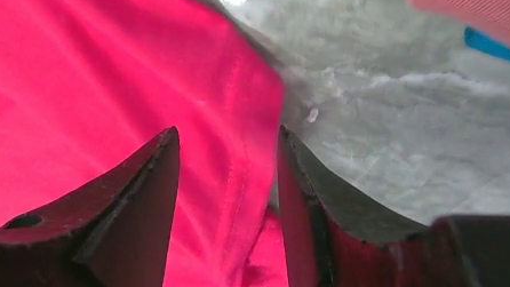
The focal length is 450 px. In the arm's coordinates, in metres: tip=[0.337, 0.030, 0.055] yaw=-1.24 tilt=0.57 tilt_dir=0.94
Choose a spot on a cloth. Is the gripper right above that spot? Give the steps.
Cloth: at (33, 52)
Where the gripper would land: (265, 89)
Offset right in the picture: about -0.116 m
Offset up in the picture: about 0.003 m
Picture right, in the arm's axes = (cos(yaw), sin(yaw)) = (cos(-1.24), sin(-1.24)) = (0.325, -0.946)
Picture up, in the arm's axes = (-sin(yaw), cos(yaw)) = (0.946, 0.325)
Move = offset right * picture right + offset up * picture up = -0.116 * (0.325, -0.946) + 0.003 * (0.946, 0.325) = (-0.035, 0.111) m
Target = tip + move = (0.337, 0.030) + (-0.035, 0.111) = (0.302, 0.141) m
Length of the move = sqrt((-0.035)^2 + 0.111^2) = 0.116 m
Lined up (within 0.02 m)? 0.116 >= 0.02, so no
